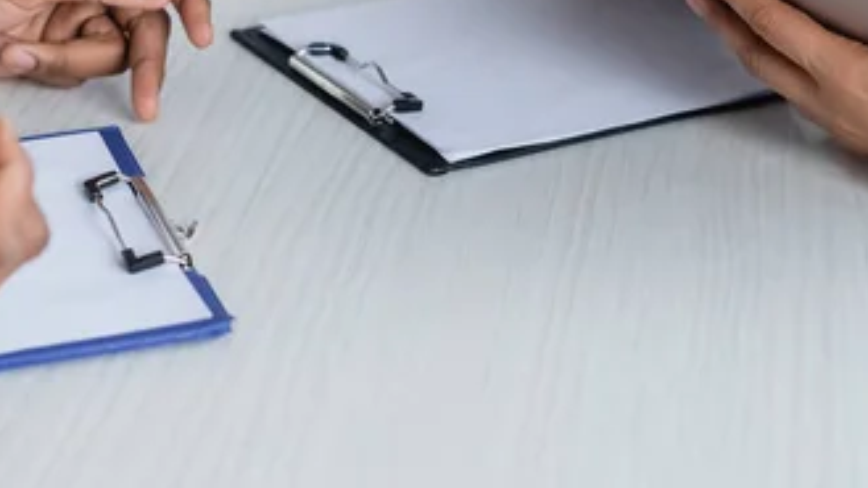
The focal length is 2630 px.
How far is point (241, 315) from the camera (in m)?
1.033
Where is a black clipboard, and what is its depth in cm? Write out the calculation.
Position in the image: (415, 143)
Edge pixels: (230, 32), (769, 101)
Size in pixels = sqrt((769 - 230)^2 + (101 - 32)^2) = 543 px
True size: about 23.9 cm
Depth = focal length * true size / size in pixels = 2630 * 23.9 / 543 = 115.8 cm
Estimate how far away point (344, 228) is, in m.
1.093
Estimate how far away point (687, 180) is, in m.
1.128
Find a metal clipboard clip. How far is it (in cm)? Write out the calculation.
Position in the image: (346, 93)
Edge pixels: (291, 54), (415, 112)
Size in pixels = sqrt((415 - 291)^2 + (112 - 54)^2) = 137 px
True size: about 6.3 cm
Depth = focal length * true size / size in pixels = 2630 * 6.3 / 137 = 120.9 cm
